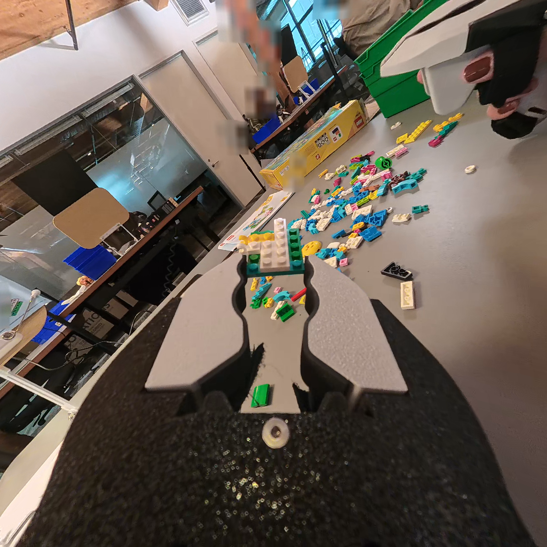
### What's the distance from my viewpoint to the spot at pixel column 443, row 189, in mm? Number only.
235

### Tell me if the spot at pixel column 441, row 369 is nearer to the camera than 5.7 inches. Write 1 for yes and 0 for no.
1

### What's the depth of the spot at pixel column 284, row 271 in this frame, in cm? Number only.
12.4

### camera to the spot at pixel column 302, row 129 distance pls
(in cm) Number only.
258.4

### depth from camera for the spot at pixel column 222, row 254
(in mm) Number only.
567

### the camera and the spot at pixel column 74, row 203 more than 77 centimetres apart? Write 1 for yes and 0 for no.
1

